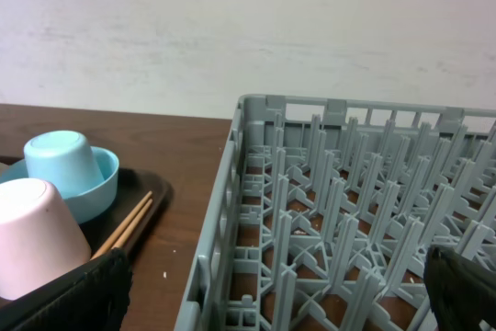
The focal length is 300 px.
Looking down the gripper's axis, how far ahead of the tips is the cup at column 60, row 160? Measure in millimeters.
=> Close to 194 mm.
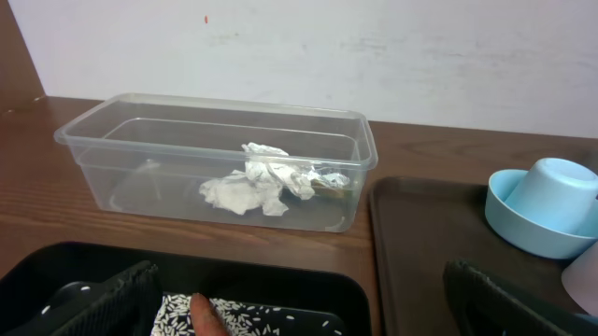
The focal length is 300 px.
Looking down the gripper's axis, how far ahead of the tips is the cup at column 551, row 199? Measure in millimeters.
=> Close to 189 mm.
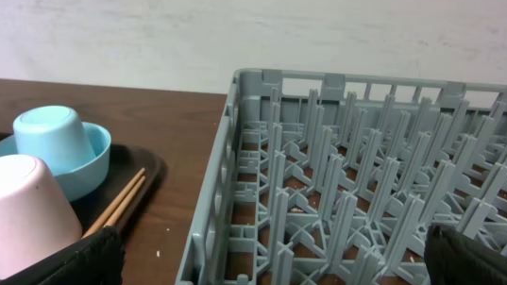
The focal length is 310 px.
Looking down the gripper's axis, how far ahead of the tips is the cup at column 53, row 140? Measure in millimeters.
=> Close to 194 mm.
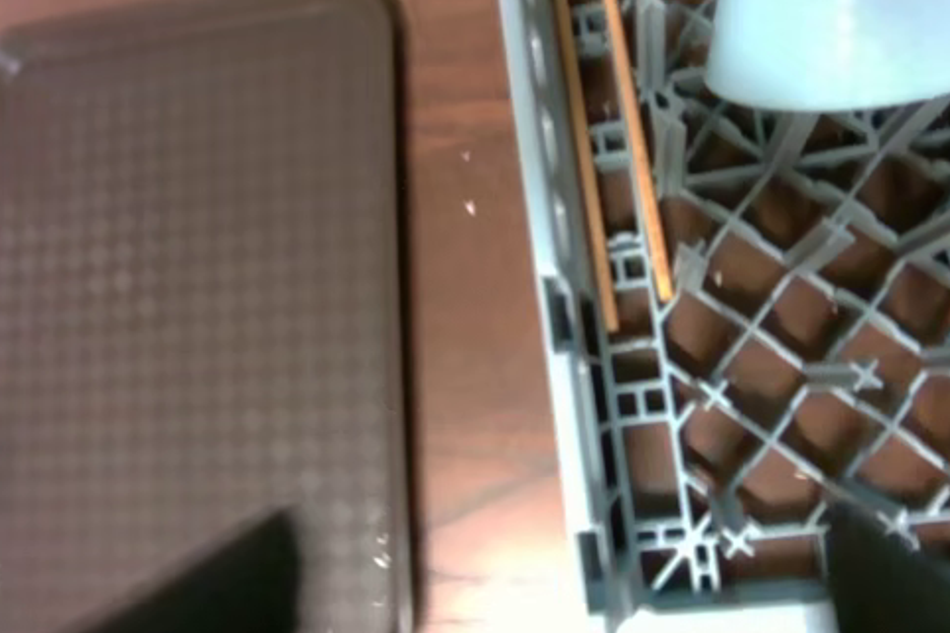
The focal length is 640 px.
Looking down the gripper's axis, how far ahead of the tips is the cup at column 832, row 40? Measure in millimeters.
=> Close to 169 mm.
